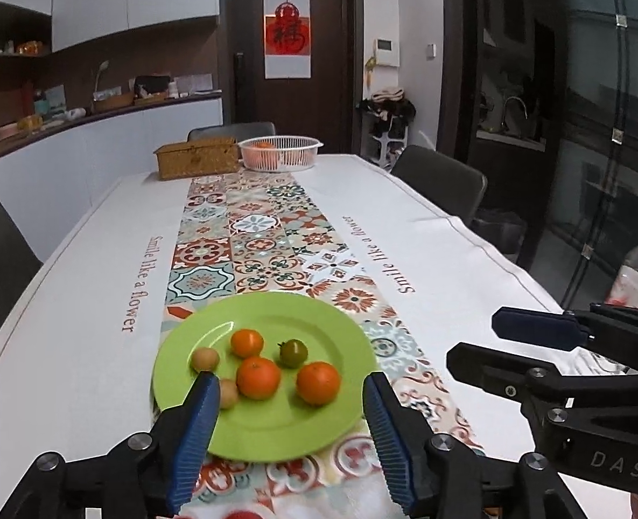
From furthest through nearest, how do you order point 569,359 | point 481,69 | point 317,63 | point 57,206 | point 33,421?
point 317,63
point 481,69
point 57,206
point 569,359
point 33,421

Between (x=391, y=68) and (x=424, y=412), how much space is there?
2.420 metres

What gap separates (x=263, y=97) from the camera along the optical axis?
215.0 centimetres

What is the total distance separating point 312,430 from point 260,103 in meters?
2.330

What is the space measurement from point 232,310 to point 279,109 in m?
2.185

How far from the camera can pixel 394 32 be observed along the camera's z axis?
195.3 cm

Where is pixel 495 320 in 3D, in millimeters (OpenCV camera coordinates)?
(101, 32, 168)

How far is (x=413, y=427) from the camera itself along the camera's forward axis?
87 mm

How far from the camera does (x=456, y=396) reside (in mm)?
293

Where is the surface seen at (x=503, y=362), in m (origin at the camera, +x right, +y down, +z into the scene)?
(0.077, 0.040, 0.117)

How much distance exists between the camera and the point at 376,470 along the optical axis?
225 millimetres

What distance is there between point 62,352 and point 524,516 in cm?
45.3

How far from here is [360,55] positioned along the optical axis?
200.9 cm

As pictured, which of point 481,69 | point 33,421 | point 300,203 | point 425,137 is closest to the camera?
point 33,421

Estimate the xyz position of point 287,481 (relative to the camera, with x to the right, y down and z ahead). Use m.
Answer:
(-0.022, 0.171, 0.215)

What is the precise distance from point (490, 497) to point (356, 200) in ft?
2.410

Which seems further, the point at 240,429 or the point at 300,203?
the point at 300,203

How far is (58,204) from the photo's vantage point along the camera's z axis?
122.6cm

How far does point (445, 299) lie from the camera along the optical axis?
1.441 ft

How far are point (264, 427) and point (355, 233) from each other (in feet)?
1.374

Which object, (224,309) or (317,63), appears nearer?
(224,309)

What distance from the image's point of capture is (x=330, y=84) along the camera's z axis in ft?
7.307
